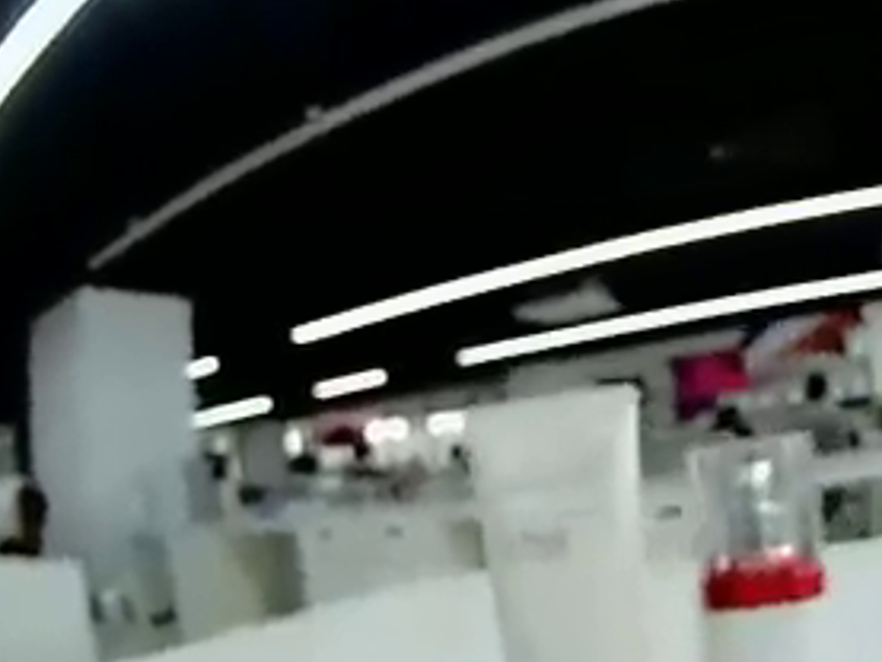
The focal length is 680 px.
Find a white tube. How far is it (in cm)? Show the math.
Position in the image: (558, 459)
Edges: (508, 652), (645, 643)
Apparent size = sqrt((645 - 508)^2 + (652 - 643)^2) = 137 px
True size: about 4.4 cm
Depth = focal length * true size / apparent size = 680 * 4.4 / 137 = 21.8 cm
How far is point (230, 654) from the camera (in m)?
0.678
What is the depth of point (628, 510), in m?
0.208
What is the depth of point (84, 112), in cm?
258.2
